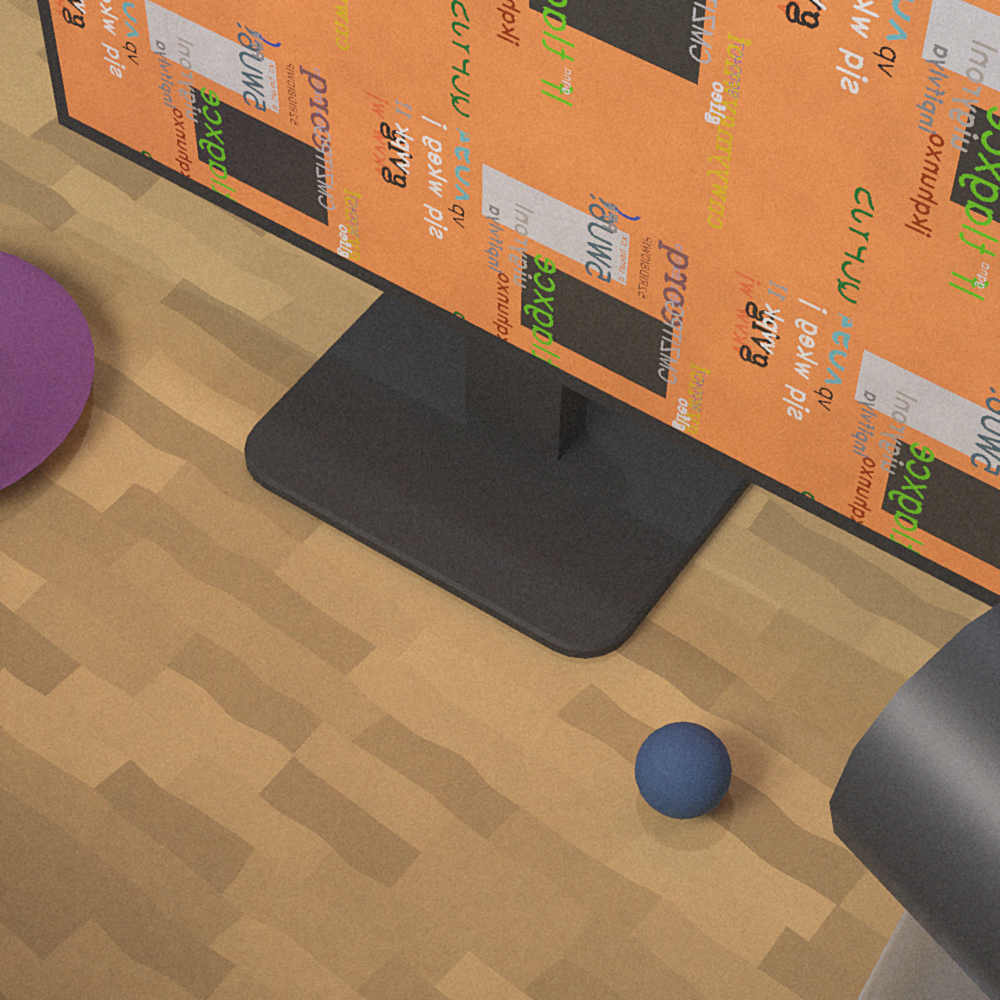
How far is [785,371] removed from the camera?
102.8 centimetres

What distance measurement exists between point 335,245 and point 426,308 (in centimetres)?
5.4

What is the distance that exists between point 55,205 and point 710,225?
45.8 centimetres

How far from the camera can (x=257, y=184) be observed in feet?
3.820

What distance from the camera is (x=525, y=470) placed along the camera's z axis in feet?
3.902

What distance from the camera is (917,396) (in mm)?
989

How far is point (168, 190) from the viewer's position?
4.325ft

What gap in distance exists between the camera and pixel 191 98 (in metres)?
1.148

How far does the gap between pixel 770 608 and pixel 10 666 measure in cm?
35.7

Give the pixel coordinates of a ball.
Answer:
(683,770)

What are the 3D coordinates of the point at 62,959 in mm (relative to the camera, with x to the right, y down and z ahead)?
(-186, 196, 1036)

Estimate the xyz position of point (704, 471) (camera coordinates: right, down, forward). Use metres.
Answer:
(0.100, -0.014, 1.190)

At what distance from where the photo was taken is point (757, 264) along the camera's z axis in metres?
0.992

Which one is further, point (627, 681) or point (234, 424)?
point (234, 424)

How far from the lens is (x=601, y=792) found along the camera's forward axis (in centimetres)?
108.9

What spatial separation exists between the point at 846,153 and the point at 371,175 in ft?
0.874

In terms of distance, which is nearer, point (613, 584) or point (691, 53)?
point (691, 53)

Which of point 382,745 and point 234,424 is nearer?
point 382,745
